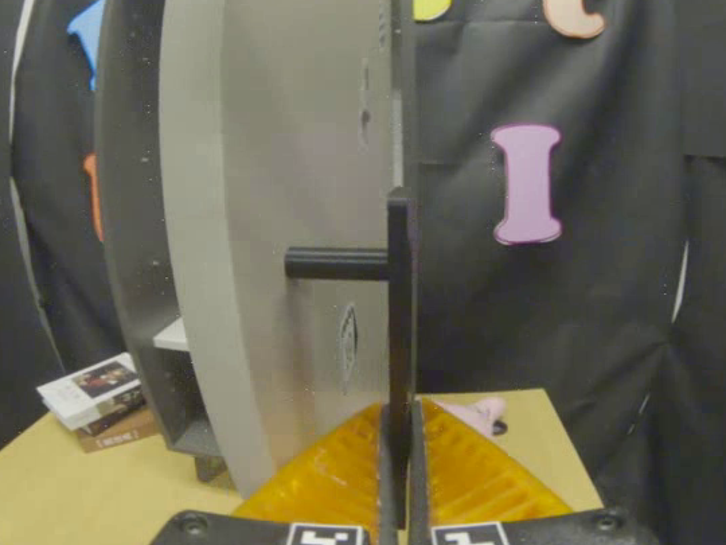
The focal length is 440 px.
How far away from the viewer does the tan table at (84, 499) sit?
22.1 inches
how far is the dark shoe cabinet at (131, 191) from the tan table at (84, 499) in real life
24.3 inches
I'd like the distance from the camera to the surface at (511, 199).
37.4 inches
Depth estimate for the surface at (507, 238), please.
38.6 inches
